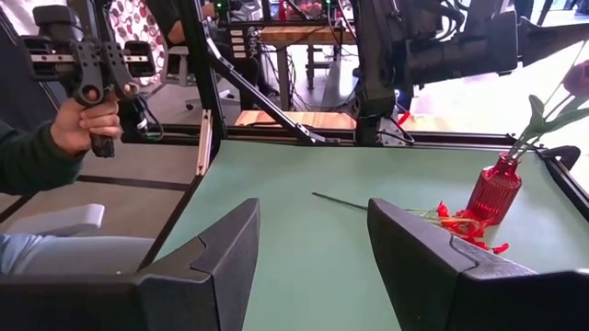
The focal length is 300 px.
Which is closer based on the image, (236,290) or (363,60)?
(236,290)

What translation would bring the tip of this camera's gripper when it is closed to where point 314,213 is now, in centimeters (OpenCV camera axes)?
(3.2, 7.6, 46.8)

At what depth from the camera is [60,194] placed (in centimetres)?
206.6

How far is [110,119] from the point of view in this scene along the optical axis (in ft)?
1.426

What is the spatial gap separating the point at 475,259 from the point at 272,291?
0.432 meters

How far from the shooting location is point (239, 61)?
2.178 meters

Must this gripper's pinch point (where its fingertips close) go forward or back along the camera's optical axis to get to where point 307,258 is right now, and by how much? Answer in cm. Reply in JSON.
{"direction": "forward", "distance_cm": 38.8}

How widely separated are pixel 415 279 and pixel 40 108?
3130 millimetres

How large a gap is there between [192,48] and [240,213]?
653 mm

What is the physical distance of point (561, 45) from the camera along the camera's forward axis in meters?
0.355

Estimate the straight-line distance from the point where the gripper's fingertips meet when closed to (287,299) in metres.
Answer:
0.378

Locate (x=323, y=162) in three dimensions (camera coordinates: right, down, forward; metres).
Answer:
(0.073, -0.005, 0.704)

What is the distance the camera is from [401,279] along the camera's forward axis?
8.1 cm

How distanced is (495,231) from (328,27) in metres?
1.701

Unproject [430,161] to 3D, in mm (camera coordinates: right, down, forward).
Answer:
(310, -7, 671)

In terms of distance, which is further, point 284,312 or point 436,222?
point 436,222

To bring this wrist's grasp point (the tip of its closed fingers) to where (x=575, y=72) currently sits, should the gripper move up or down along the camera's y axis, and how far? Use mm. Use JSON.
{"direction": "up", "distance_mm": 116}

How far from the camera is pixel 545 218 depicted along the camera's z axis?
528mm

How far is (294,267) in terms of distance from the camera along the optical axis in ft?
1.594

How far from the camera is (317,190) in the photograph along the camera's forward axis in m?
0.629

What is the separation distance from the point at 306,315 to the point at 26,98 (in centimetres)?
287.9

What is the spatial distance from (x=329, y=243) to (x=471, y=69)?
1.114 ft

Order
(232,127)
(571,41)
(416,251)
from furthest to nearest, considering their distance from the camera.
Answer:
(232,127) → (571,41) → (416,251)

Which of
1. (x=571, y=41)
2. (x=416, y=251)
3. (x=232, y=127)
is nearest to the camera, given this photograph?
(x=416, y=251)

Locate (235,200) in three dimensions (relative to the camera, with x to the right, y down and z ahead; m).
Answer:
(-0.119, 0.076, 0.624)

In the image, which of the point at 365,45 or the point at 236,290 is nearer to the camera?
the point at 236,290

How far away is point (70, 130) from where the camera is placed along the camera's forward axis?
1.430ft
